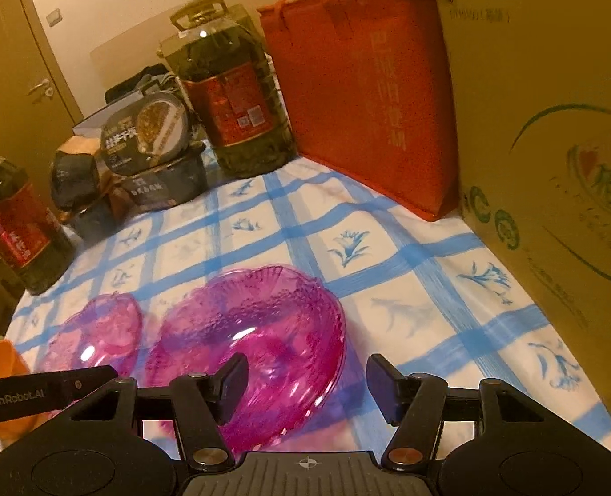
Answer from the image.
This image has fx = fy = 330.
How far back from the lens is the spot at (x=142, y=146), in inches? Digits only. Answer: 21
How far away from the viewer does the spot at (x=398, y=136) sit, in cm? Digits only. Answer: 36
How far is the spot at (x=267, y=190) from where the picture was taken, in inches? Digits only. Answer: 21
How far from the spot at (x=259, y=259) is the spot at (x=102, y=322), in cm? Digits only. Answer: 23
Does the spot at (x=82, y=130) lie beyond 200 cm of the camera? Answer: No
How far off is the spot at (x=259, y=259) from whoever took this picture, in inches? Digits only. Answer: 16
